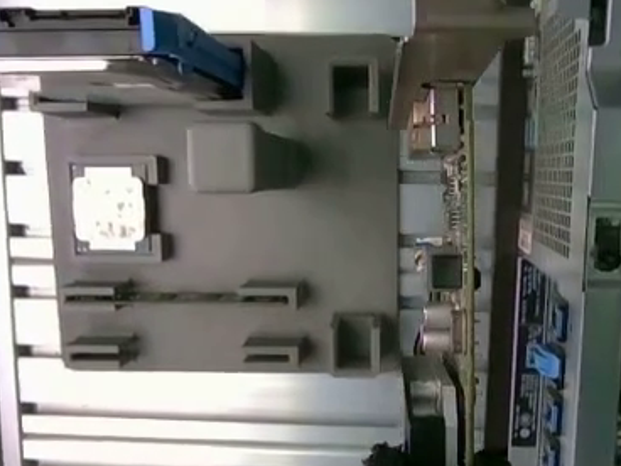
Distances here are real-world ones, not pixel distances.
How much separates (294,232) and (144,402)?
0.512 ft

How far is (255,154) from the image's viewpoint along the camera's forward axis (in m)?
0.283

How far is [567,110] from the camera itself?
27.6 centimetres

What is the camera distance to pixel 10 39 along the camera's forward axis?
28.1 centimetres

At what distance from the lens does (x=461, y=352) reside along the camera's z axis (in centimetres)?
15.0

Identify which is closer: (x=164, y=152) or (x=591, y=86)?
(x=591, y=86)

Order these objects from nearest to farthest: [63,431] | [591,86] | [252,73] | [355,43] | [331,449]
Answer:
[591,86], [252,73], [355,43], [331,449], [63,431]

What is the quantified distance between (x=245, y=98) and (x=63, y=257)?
6.50 inches

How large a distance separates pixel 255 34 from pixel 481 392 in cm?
26.3

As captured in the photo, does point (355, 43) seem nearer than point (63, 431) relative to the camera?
Yes

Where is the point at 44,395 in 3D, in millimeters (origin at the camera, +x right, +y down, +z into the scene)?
(-178, 111, 469)

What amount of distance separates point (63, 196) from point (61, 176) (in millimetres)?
13

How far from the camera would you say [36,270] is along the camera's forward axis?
1.506 ft

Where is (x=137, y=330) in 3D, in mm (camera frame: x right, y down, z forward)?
(-111, 63, 445)

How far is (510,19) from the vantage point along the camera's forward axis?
120mm

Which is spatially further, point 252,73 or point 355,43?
point 355,43

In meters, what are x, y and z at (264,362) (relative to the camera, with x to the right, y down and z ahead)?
(-0.028, 0.080, 0.412)

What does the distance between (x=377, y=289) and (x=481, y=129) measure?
0.389 ft

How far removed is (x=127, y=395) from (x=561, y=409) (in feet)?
0.983

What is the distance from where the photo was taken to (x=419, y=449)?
5.44 inches

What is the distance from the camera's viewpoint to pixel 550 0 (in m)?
0.321

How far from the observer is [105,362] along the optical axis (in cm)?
42.3

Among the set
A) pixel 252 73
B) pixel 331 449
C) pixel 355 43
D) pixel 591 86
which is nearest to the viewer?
pixel 591 86
